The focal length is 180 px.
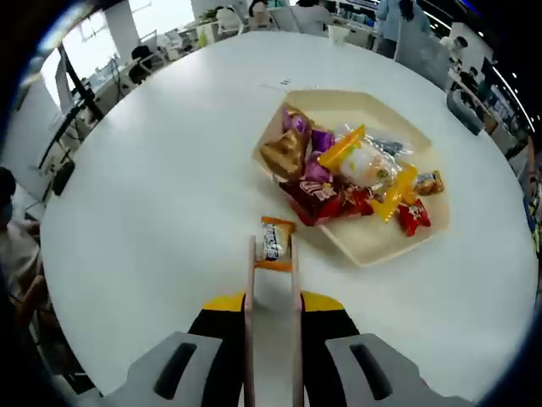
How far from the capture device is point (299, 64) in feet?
0.951

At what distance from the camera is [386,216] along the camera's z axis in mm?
109

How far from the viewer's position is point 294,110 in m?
0.164

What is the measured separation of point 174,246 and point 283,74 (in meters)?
0.326

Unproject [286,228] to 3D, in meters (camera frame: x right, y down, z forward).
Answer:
(0.009, 0.014, 0.136)

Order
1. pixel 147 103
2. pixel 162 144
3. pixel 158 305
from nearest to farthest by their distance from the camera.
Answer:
pixel 158 305
pixel 162 144
pixel 147 103

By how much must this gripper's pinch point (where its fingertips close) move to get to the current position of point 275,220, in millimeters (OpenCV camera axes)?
(-10, -47, 13)

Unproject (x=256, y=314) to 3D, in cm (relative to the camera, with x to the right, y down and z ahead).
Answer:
(-1.4, 7.8, 11.7)

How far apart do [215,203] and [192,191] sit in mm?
31

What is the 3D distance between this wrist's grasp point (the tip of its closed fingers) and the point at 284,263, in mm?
17

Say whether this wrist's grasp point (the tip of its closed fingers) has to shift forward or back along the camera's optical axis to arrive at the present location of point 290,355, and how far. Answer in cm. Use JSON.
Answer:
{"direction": "back", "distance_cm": 2.6}

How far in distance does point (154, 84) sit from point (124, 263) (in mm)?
465

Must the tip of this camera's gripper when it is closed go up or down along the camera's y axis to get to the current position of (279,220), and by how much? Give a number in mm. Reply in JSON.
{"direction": "up", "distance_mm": 47}

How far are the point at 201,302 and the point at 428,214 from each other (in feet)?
0.736

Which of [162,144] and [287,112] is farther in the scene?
[162,144]

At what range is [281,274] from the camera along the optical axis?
0.424ft

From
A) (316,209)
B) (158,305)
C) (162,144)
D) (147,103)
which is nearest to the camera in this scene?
(316,209)

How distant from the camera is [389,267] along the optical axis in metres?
0.126

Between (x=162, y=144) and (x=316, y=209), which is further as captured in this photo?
(x=162, y=144)

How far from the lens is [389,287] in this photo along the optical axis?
0.391 feet

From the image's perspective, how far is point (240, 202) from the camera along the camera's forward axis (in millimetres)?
155

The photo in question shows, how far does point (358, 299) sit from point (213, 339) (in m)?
0.113

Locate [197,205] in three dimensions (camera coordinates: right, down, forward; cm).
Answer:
(-7.1, -0.4, 15.5)

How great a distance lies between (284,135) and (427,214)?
0.157 metres

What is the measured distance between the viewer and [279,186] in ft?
0.326

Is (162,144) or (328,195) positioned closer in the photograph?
(328,195)

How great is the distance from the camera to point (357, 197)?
4.77 inches
